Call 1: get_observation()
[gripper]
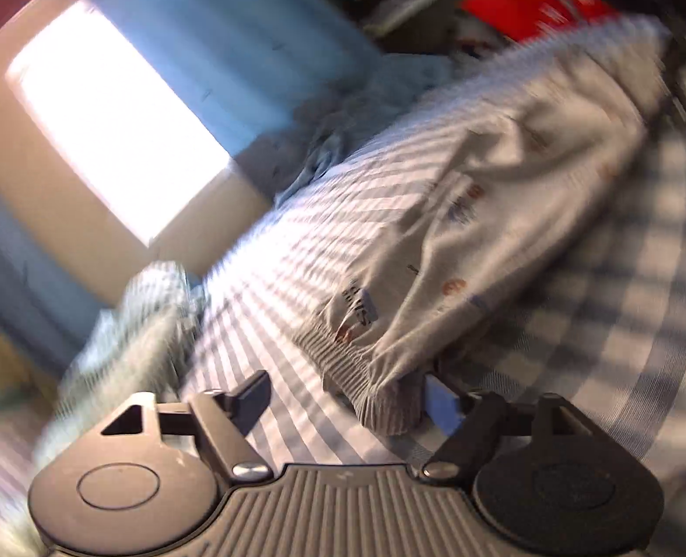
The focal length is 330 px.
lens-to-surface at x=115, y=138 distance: 40.9 inches.
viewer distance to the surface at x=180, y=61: 40.6 inches.
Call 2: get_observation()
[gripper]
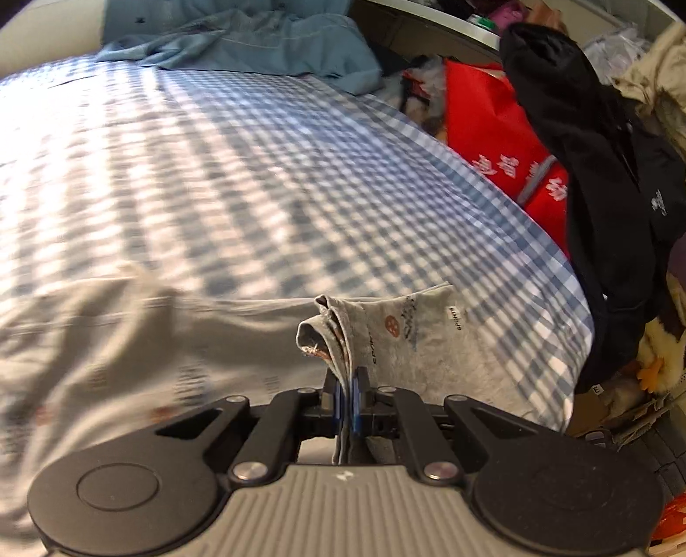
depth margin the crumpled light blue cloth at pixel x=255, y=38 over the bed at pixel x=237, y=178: 17.9 inches.
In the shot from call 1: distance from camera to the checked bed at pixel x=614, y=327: 4.2 inches.
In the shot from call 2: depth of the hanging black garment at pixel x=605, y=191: 15.7 inches.
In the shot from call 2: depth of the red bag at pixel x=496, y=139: 22.7 inches.
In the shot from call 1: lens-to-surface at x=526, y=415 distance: 3.1 inches.
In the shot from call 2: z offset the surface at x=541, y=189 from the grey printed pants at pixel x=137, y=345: 14.4 inches.
